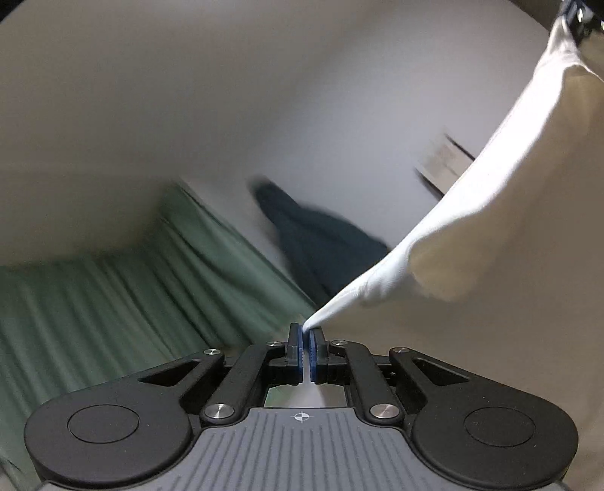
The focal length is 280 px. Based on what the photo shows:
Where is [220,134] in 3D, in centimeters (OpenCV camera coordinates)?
(-50.0, -83.5, 168.3)

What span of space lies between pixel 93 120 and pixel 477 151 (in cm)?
220.9

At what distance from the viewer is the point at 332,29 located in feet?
4.948

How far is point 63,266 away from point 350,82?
87.00 inches

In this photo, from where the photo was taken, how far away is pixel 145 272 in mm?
1754

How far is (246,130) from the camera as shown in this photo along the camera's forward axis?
1824mm

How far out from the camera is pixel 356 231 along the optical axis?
1619mm

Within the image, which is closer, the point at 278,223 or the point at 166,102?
the point at 166,102

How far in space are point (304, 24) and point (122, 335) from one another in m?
2.127

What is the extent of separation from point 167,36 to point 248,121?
3.067 feet

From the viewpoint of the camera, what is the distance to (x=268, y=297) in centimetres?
161.2

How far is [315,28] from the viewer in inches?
56.06

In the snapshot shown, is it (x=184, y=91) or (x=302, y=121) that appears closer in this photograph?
(x=184, y=91)

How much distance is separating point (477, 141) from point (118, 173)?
2210 millimetres

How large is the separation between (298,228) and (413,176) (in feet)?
2.757

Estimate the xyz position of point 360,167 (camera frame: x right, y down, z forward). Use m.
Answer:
(0.414, -0.636, 1.798)

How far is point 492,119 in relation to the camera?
1457mm

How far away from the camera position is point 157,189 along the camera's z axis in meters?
1.620

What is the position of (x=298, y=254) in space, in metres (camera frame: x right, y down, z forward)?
(0.006, -0.050, 1.614)

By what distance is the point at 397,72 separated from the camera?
5.305 ft

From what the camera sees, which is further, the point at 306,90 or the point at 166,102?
the point at 306,90
